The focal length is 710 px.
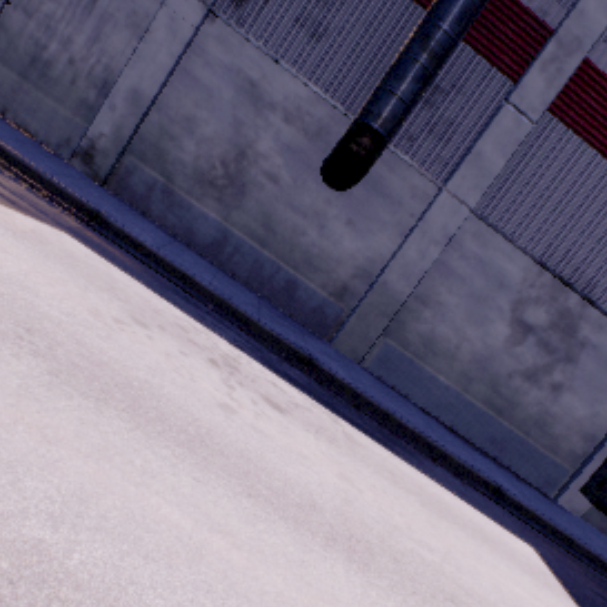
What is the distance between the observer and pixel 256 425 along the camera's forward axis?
8.44 meters

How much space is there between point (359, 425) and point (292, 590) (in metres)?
7.77

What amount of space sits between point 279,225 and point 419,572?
1259 centimetres

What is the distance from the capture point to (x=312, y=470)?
8.21 meters

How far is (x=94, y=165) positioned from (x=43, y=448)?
1455cm

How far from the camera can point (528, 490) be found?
59.3ft

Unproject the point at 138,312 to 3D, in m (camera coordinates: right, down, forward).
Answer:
(-2.29, 0.19, 9.87)

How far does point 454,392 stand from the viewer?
64.2 feet

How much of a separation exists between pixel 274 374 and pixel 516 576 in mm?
4971

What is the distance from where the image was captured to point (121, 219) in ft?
49.5

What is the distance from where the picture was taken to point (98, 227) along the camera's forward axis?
13622 mm

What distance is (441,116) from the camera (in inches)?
736

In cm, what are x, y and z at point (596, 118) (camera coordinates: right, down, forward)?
(736, -446, 1893)

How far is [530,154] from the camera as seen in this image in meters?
18.9

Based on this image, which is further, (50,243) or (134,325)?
(50,243)

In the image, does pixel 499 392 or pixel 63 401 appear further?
pixel 499 392

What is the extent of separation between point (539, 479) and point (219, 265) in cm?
1086

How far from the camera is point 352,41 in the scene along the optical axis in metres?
18.3

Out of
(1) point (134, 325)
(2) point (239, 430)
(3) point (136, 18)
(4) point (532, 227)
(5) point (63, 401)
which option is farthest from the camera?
(4) point (532, 227)

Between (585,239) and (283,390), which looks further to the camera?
(585,239)

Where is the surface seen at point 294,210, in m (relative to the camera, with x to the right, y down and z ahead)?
(-0.25, -2.24, 18.75)

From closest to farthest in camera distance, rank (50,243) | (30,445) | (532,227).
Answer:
(30,445)
(50,243)
(532,227)

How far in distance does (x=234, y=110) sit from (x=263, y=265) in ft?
12.6
